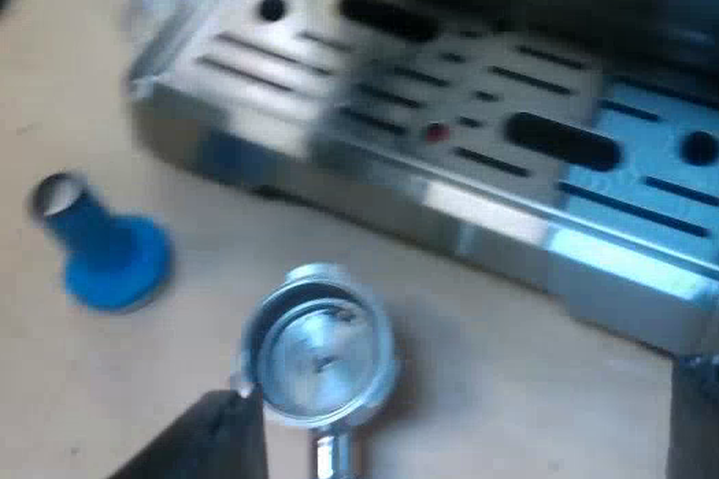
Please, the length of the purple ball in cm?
I'd need a view that shows the purple ball, and this one doesn't.
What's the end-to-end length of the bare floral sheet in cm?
I don't see any bare floral sheet in this image.
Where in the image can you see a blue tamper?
103,249
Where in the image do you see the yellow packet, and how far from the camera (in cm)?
I can't find the yellow packet in this picture.
